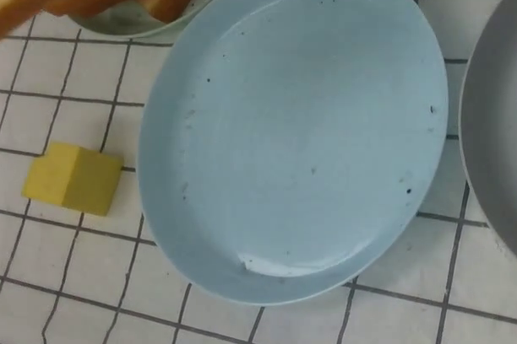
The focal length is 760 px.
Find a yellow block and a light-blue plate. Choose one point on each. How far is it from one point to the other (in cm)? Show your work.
Yellow block: at (71, 180), depth: about 43.6 cm
Light-blue plate: at (296, 108), depth: about 41.5 cm
Difference in the image plane: about 13.6 cm
Depth difference = 43.6 - 41.5 = 2.1 cm
Distance = sqrt(difference in the image plane^2 + depth difference^2) = sqrt(13.6^2 + 2.1^2) = 13.8 cm
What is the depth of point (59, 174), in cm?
43.9
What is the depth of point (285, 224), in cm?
40.1
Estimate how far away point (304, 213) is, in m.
0.40
